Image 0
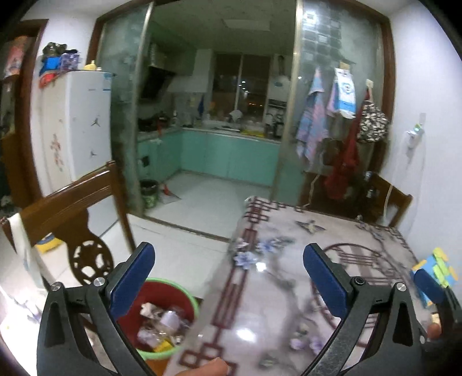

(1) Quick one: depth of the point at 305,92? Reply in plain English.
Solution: From where the picture was taken, the point at 305,92 is about 92.7 cm away.
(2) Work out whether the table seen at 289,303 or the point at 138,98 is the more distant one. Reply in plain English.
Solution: Out of the table seen at 289,303 and the point at 138,98, the one further from the camera is the point at 138,98.
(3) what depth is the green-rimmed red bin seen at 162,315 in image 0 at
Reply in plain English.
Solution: The estimated depth of the green-rimmed red bin seen at 162,315 in image 0 from the camera is 42.7 cm.
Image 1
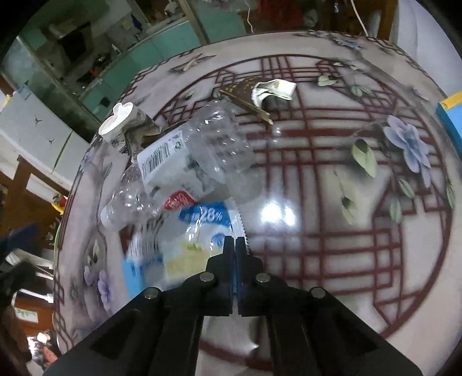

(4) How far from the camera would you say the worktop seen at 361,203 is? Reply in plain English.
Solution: The distance from the camera to the worktop seen at 361,203 is 11.8 cm.
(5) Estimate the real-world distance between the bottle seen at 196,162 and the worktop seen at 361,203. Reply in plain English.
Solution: Between the bottle seen at 196,162 and the worktop seen at 361,203, the distance is 13.3 cm.
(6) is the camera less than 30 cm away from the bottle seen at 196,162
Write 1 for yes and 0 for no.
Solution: 1
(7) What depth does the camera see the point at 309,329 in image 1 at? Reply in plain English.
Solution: The depth of the point at 309,329 in image 1 is 4.6 cm.
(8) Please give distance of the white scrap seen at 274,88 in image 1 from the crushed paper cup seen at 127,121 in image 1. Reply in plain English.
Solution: The vector from the white scrap seen at 274,88 in image 1 to the crushed paper cup seen at 127,121 in image 1 has a length of 15.4 cm.
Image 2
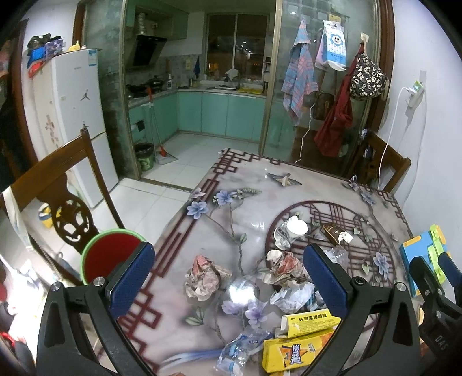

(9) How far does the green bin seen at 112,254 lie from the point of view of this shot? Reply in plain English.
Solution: The green bin seen at 112,254 lies at roughly 49.1 cm from the camera.
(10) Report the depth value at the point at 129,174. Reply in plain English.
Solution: The distance from the camera to the point at 129,174 is 175.0 cm.
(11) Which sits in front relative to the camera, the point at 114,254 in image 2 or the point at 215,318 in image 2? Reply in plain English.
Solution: Between the point at 114,254 in image 2 and the point at 215,318 in image 2, the lens is nearest to the point at 215,318 in image 2.
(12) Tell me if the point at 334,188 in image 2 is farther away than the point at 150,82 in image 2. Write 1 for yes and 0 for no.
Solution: 0
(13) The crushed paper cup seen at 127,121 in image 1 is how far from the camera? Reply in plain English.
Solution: The distance from the camera to the crushed paper cup seen at 127,121 in image 1 is 14.4 cm.
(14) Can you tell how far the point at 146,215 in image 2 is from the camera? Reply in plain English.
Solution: From the lens, the point at 146,215 in image 2 is about 138.4 cm away.
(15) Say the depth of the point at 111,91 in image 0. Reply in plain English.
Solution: Looking through the camera, the point at 111,91 in image 0 is about 119.2 cm away.
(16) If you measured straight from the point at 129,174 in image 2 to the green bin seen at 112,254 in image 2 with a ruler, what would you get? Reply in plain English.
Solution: Measured point to point, the point at 129,174 in image 2 and the green bin seen at 112,254 in image 2 are 148.9 cm apart.
